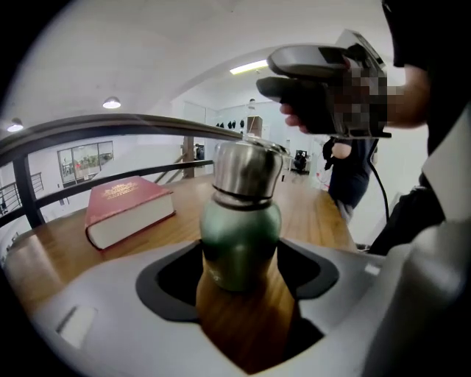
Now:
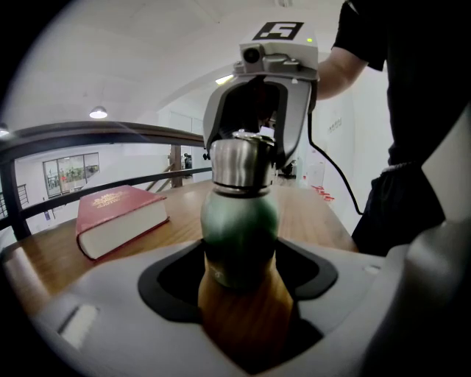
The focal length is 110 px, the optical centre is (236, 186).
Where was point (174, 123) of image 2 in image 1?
[188, 113]
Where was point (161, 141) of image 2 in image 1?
[174, 133]
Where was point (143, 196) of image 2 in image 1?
[151, 189]
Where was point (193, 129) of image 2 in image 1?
[206, 120]
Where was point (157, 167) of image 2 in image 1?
[170, 156]
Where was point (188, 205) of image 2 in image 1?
[196, 198]
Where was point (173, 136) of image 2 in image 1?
[186, 128]
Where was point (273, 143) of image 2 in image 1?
moved
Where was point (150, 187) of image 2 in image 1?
[160, 177]
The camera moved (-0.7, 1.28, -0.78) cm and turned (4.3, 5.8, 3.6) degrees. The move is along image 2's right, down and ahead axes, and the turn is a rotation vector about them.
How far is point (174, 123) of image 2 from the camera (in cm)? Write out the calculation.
Same point in image 1: (188, 113)
Lens distortion: too large to triangulate
Depth ≈ 292.7 cm
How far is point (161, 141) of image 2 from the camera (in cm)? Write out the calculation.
Same point in image 1: (174, 133)
Lens distortion: too large to triangulate
Depth ≈ 44.8 cm
